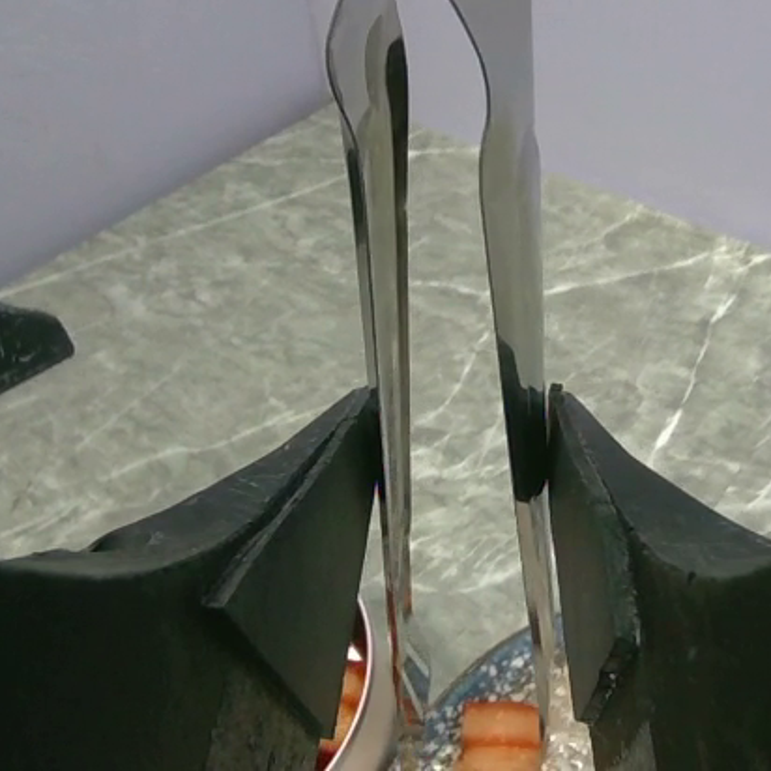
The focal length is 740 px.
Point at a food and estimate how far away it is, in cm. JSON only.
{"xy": [502, 738], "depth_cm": 28.1}
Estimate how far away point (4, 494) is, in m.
0.409
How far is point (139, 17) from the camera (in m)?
0.585
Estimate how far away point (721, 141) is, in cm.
50.9
